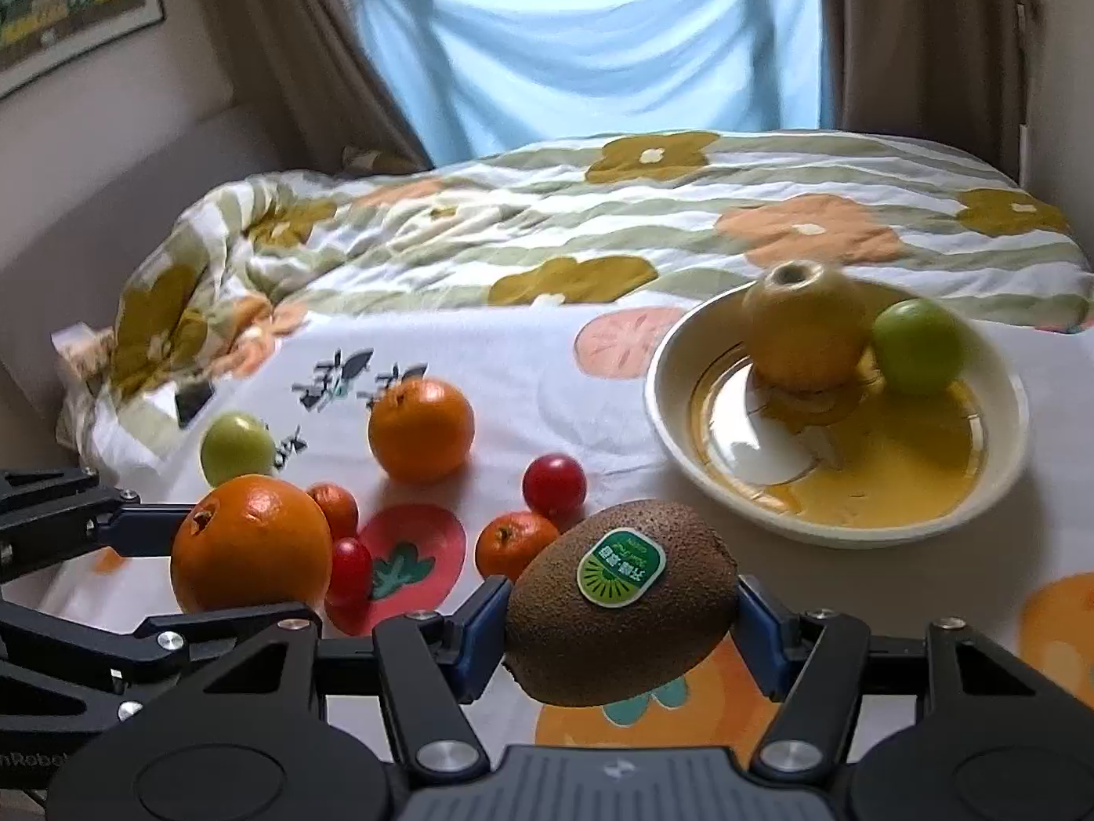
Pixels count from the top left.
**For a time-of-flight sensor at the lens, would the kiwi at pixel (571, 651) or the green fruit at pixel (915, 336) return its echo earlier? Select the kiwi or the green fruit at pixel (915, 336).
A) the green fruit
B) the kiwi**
B)

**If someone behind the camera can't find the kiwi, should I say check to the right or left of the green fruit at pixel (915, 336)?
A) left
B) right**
A)

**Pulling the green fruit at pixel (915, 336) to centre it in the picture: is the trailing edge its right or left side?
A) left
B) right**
B)

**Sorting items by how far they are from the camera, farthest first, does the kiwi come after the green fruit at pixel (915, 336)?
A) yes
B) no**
A)

